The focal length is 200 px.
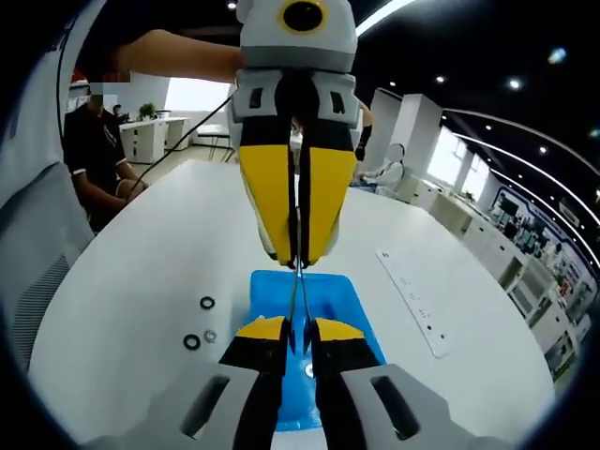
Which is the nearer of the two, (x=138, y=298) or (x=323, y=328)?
(x=323, y=328)

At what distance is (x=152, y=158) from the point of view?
241.2 cm

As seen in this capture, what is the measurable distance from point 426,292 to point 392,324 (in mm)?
144

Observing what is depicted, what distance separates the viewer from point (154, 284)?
20.0 cm

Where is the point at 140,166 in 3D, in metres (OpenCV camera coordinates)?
(-2.612, -1.014, 2.304)

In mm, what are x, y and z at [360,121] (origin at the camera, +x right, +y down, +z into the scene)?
(32, -59, 94)

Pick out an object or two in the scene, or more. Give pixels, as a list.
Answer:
- tweezers (299, 271)

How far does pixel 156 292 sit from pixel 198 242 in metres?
0.120

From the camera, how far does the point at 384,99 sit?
11.667 ft

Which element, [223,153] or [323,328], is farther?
[223,153]

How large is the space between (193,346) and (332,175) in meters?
0.207

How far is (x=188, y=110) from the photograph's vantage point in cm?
325.9

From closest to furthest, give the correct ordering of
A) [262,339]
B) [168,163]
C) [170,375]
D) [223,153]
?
[262,339], [170,375], [168,163], [223,153]

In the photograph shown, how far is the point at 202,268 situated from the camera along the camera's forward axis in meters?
0.255

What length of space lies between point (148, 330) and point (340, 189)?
0.770 ft

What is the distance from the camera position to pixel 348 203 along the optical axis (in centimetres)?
63.7

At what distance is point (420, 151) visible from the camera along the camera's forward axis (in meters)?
3.424

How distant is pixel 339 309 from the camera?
23.7 cm
